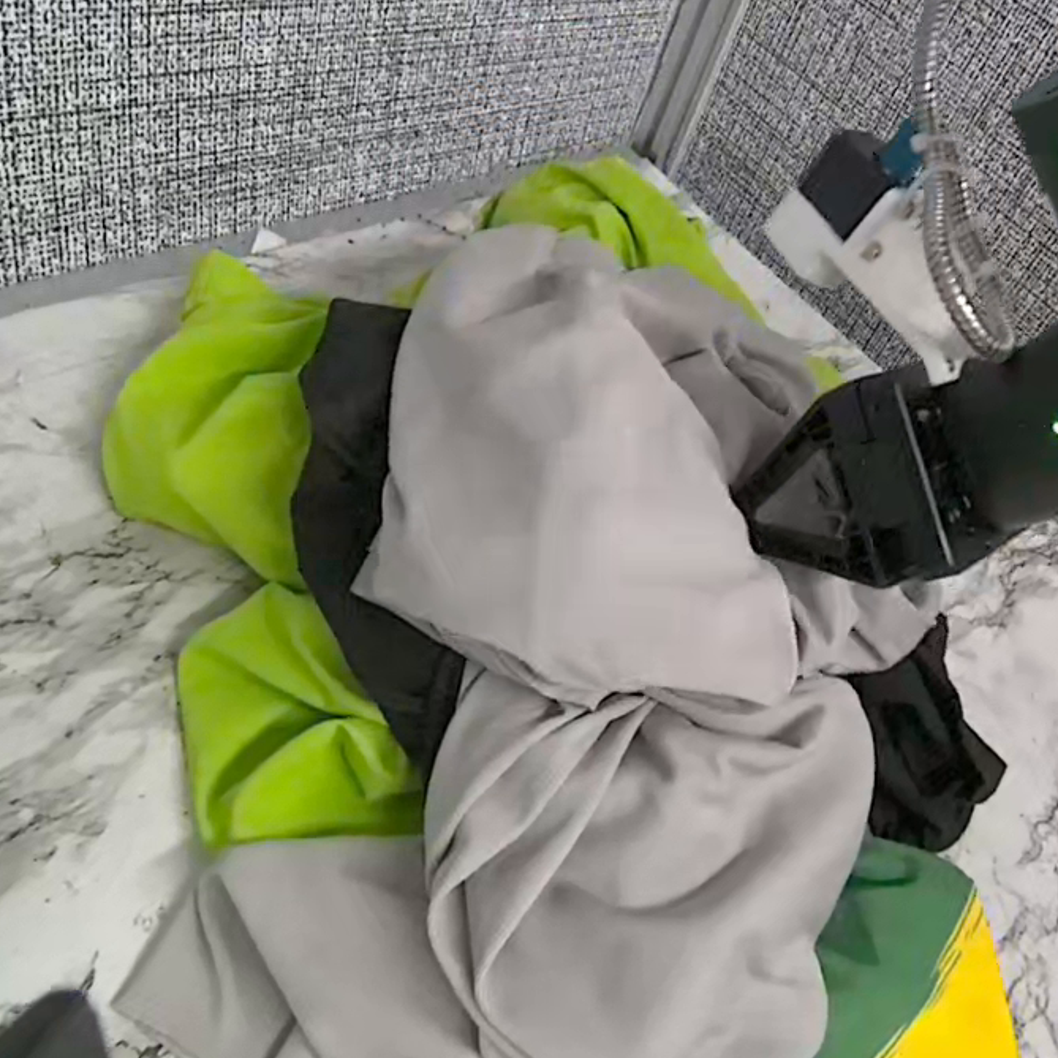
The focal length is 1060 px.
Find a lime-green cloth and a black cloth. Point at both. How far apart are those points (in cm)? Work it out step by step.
Lime-green cloth: pixel (301, 766), depth ~ 38.7 cm
Black cloth: pixel (405, 668), depth ~ 38.3 cm
Offset across the image ~ 5.2 cm
Depth offset = 38.7 - 38.3 = 0.4 cm
Straight-line distance = sqrt(offset across the image**2 + depth offset**2) = sqrt(5.2**2 + 0.4**2) = 5.2 cm
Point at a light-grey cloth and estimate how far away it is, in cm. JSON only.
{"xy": [511, 1009], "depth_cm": 33.7}
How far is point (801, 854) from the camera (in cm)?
35.1
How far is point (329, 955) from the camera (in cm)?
34.9
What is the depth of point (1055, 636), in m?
0.62
